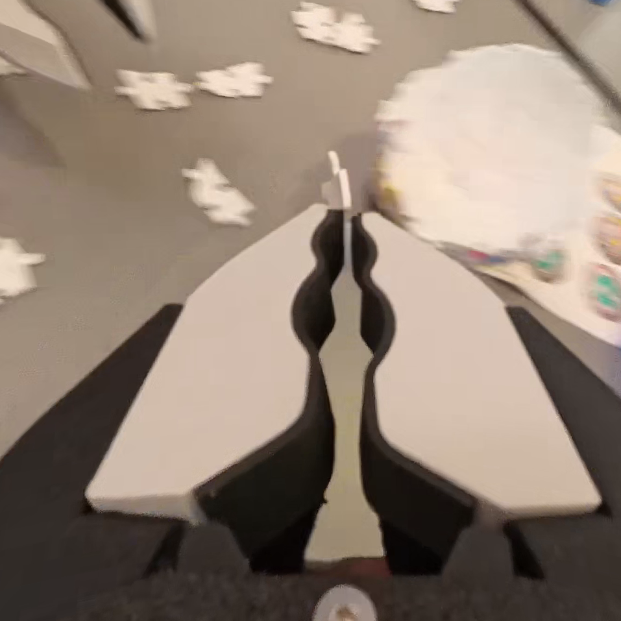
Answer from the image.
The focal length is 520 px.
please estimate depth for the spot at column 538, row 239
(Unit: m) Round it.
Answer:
Roughly 0.27 m from the viewpoint.
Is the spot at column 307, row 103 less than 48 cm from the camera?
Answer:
yes
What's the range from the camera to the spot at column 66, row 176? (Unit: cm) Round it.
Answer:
Maybe 29 cm.
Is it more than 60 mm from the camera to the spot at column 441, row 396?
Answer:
yes
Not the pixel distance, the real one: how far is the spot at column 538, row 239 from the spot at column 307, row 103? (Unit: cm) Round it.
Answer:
Close to 18 cm.
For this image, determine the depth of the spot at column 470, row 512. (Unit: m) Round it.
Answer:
It's 0.07 m away.
